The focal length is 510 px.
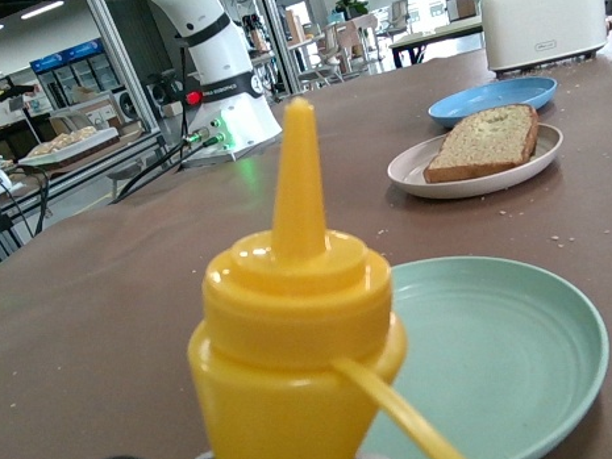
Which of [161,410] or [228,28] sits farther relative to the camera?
[228,28]

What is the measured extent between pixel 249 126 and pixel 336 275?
1022mm

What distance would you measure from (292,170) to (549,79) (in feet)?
2.68

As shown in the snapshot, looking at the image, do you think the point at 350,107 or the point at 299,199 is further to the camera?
the point at 350,107

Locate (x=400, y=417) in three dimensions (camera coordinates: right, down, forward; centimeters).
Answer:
(1.5, 3.1, 8.0)

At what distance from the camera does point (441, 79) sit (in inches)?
47.56

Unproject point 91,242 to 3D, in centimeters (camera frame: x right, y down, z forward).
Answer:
(-32.3, 2.1, 80.0)

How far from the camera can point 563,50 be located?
96.8 centimetres

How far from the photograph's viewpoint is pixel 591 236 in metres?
0.38

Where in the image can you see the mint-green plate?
(504, 353)

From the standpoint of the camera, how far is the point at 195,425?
33.0cm

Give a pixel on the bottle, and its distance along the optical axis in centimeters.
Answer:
(296, 367), 8.6 centimeters

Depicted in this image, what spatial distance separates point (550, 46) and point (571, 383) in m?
0.92

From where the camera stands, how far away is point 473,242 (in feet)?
1.43

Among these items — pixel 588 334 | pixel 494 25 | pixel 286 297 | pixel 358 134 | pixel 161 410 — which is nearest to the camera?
pixel 286 297

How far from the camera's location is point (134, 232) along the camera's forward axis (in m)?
0.78

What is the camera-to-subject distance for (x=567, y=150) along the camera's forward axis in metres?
0.56

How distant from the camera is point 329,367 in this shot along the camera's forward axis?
3.40 inches

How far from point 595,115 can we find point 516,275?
1.442 feet
